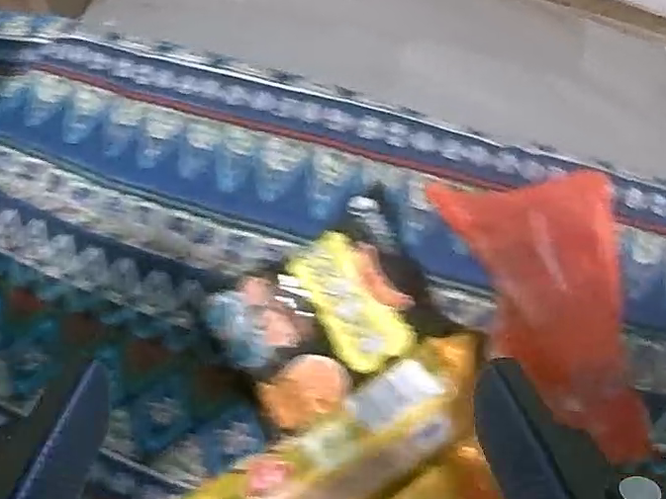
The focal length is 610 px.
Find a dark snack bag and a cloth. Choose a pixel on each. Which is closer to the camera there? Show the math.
Dark snack bag: at (313, 324), depth ≈ 24.7 cm
Cloth: at (120, 173), depth ≈ 30.5 cm
Depths: 24.7 < 30.5
Closer: dark snack bag
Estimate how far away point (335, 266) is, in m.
0.252
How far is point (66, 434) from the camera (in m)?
0.089
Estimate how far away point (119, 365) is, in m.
0.271
